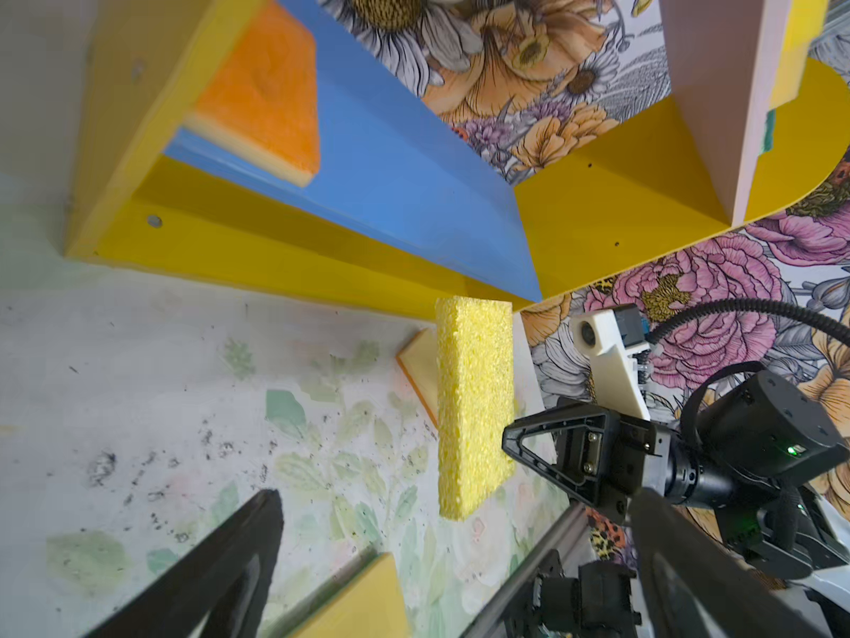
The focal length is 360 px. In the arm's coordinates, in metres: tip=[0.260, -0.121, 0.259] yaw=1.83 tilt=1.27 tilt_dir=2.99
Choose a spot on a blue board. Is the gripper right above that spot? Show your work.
Blue board: at (402, 184)
Going straight down, the gripper lands at: (129, 547)
Offset right in the picture ≈ 0.058 m
Offset up in the picture ≈ 0.264 m
Picture right, in the arm's axes = (cos(yaw), sin(yaw)) = (cos(1.83), sin(1.83)) = (-0.256, 0.967)
Picture up, in the arm's axes = (-sin(yaw), cos(yaw)) = (-0.967, -0.256)
Move = offset right · picture right + offset up · picture up = 0.058 · (-0.256, 0.967) + 0.264 · (-0.967, -0.256) = (-0.270, -0.011) m
Goal = tip + move = (0.260, -0.121) + (-0.270, -0.011) = (-0.010, -0.132) m
Distance to move = √((-0.270)² + (-0.011)²) = 0.270 m
Lined up (within 0.02 m)? 0.270 ≥ 0.02, so no
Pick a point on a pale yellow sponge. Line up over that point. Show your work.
Pale yellow sponge: at (473, 322)
Going straight down, the gripper lands at: (129, 547)
Offset right in the picture ≈ 0.077 m
Offset up in the picture ≈ 0.110 m
Picture right, in the arm's axes = (cos(yaw), sin(yaw)) = (cos(1.83), sin(1.83)) = (-0.256, 0.967)
Picture up, in the arm's axes = (-sin(yaw), cos(yaw)) = (-0.967, -0.256)
Move = offset right · picture right + offset up · picture up = 0.077 · (-0.256, 0.967) + 0.110 · (-0.967, -0.256) = (-0.126, 0.046) m
Goal = tip + move = (0.260, -0.121) + (-0.126, 0.046) = (0.134, -0.075) m
Distance to move = √((-0.126)² + 0.046²) = 0.134 m
Lined up before moving (within 0.02 m)? 0.134 ≥ 0.02, so no
